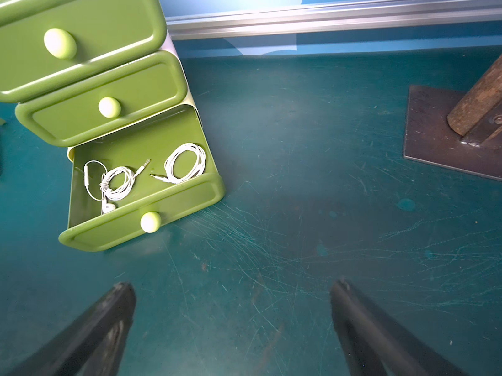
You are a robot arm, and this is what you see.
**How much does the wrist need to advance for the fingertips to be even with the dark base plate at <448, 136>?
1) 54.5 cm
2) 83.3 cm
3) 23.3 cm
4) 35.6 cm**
3

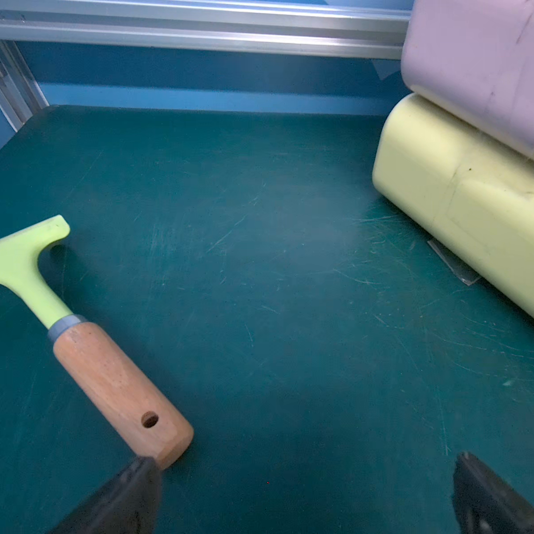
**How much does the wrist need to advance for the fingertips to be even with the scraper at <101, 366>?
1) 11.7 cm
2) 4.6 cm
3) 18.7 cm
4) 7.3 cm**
2

